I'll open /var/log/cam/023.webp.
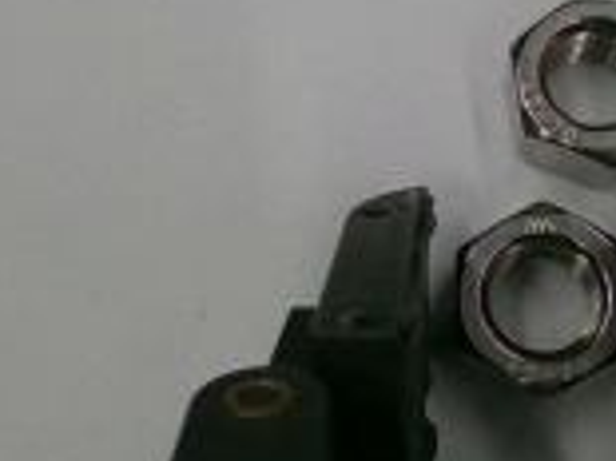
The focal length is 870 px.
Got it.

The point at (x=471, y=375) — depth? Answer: I'd say 110 millimeters.
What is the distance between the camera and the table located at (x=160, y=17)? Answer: The table located at (x=160, y=17) sits about 129 millimeters away.
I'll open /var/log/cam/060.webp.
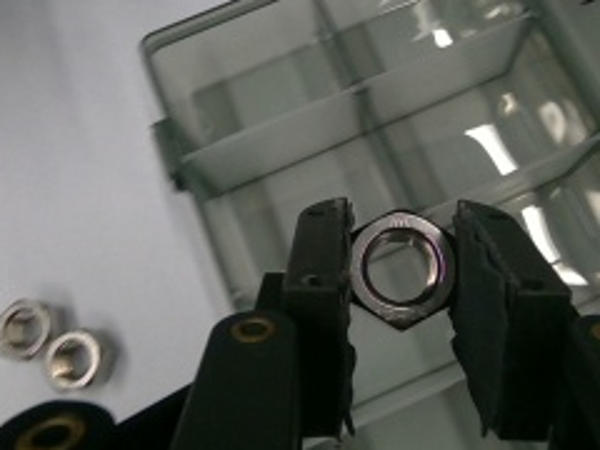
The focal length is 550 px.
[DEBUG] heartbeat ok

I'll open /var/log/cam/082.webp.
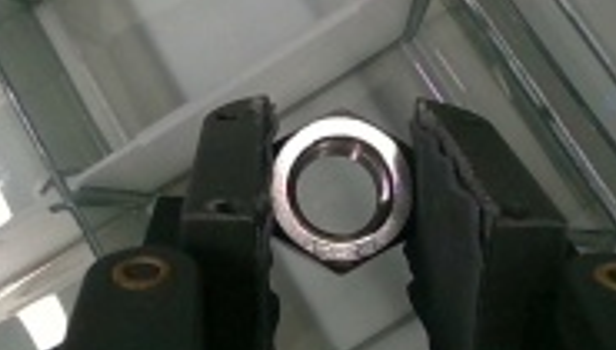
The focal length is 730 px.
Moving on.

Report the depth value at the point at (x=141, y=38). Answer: About 146 millimeters.
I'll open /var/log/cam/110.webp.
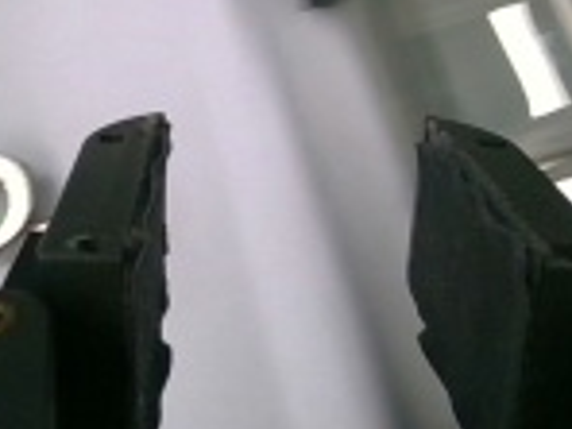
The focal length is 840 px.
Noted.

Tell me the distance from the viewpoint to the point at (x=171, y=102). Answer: About 184 millimeters from the camera.
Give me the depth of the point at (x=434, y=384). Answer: That's 175 millimeters.
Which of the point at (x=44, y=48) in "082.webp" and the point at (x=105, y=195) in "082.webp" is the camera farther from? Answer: The point at (x=44, y=48) in "082.webp" is more distant.
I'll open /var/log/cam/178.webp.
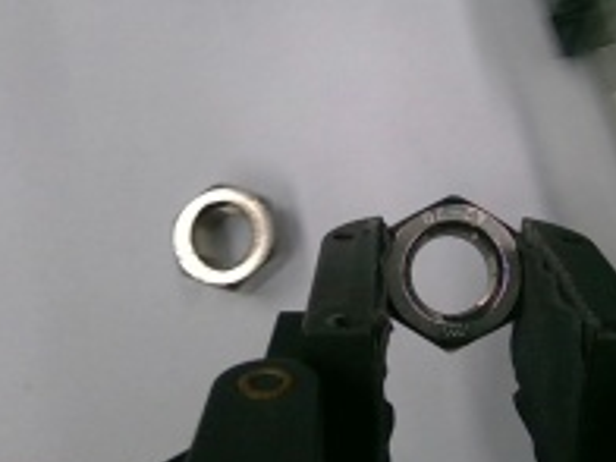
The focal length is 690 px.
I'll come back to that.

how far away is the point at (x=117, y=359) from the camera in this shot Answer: The camera is 158 millimeters from the point at (x=117, y=359).
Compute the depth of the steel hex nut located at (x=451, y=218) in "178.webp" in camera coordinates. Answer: 99 millimeters, roughly.
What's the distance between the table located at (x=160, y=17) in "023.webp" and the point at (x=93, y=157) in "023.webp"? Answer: Straight line: 22 millimeters.
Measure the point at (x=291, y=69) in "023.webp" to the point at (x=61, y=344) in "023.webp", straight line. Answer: About 48 millimeters.
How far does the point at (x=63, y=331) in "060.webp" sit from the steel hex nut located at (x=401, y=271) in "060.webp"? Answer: Looks like 133 millimeters.
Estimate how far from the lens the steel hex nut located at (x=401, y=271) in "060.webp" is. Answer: I'd say 202 millimeters.
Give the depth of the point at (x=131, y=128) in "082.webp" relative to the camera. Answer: Looks like 145 millimeters.
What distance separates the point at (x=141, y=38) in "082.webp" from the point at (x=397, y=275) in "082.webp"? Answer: ~69 millimeters
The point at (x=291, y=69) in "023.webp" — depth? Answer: That's 124 millimeters.
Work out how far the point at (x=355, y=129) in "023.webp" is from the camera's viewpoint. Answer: Depth: 120 millimeters.
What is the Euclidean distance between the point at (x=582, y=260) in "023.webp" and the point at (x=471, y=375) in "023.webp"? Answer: Close to 26 millimeters.
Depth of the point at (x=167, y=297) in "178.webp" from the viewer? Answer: The point at (x=167, y=297) in "178.webp" sits about 158 millimeters away.
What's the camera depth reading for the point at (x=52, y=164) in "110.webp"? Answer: Close to 182 millimeters.
